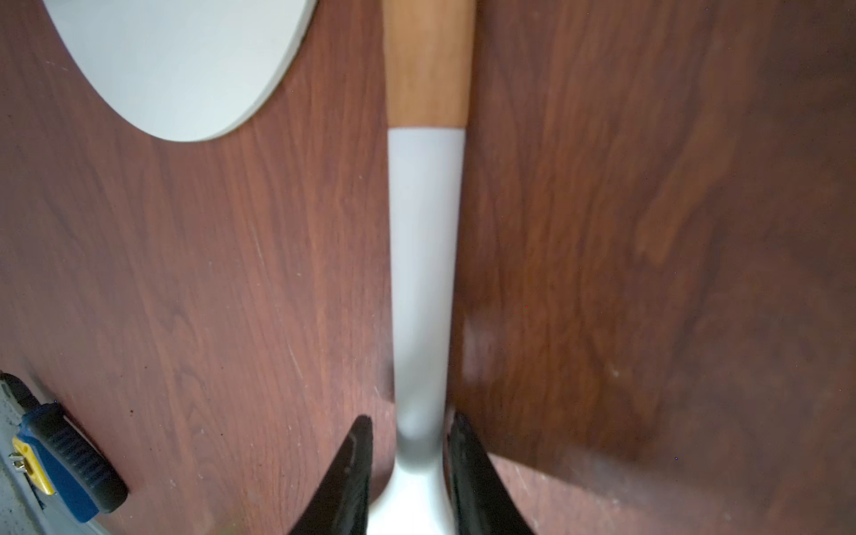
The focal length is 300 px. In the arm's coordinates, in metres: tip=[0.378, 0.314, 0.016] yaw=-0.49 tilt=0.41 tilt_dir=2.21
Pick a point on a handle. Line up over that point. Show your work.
Handle: pixel (429, 28)
Spot straight below the gripper: (414, 433)
Error right in the picture: about 0.006 m
Error up in the picture: about 0.099 m
Picture right, in the arm's axes = (cos(yaw), sin(yaw)) = (cos(-0.49), sin(-0.49)) = (0.882, -0.471)
Picture up, in the arm's axes = (-sin(yaw), cos(yaw)) = (0.471, 0.882)
Move = error right * picture right + error up * picture up = 0.006 * (0.882, -0.471) + 0.099 * (0.471, 0.882) = (0.052, 0.084) m
Goal = tip + move = (0.378, 0.314) + (0.052, 0.084) = (0.430, 0.398) m
Length of the move = sqrt(0.052^2 + 0.084^2) = 0.099 m
Lined up already (within 0.02 m)? 0.099 >= 0.02, so no
